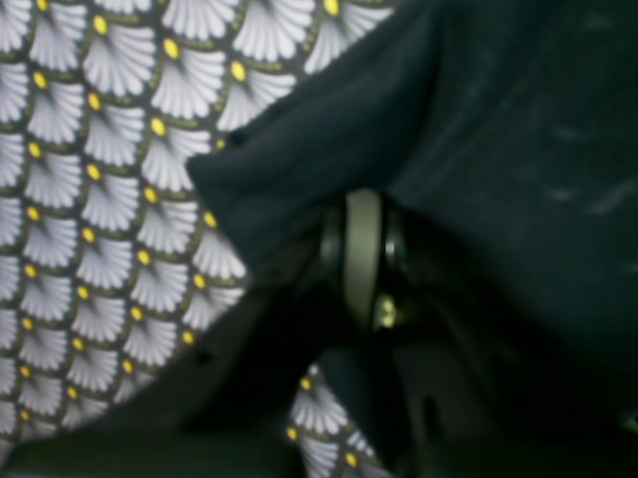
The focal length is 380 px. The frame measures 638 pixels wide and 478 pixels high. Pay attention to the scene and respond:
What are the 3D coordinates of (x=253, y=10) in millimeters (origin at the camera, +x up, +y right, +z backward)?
(75, -21, -126)

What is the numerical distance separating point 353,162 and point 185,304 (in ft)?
0.313

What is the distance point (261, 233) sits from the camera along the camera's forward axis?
12.7cm

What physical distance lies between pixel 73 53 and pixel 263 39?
7.5cm

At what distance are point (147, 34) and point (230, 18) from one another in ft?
0.105

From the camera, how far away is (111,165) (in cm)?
15.5

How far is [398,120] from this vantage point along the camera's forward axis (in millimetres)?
108

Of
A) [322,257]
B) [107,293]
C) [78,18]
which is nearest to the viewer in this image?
[322,257]

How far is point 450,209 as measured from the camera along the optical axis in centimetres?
11.2

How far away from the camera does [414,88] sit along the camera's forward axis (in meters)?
0.105

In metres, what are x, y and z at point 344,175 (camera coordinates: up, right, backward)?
(0.020, 0.008, -0.116)

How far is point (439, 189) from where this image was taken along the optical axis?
112mm

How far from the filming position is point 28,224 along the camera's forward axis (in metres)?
0.175

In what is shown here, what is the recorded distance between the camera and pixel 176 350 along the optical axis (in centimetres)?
16.9

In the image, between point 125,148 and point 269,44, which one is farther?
point 125,148

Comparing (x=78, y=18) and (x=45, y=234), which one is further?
(x=45, y=234)

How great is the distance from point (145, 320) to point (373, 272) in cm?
11.8

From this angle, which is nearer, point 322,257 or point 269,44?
point 322,257

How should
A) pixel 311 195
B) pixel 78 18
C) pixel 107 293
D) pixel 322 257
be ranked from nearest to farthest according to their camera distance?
pixel 322 257 → pixel 311 195 → pixel 78 18 → pixel 107 293

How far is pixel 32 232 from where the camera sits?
0.175 meters

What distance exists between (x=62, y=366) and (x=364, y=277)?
172 mm

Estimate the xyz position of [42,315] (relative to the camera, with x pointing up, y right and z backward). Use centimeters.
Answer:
(-3.5, -12.8, -18.6)

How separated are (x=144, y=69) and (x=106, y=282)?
0.089m
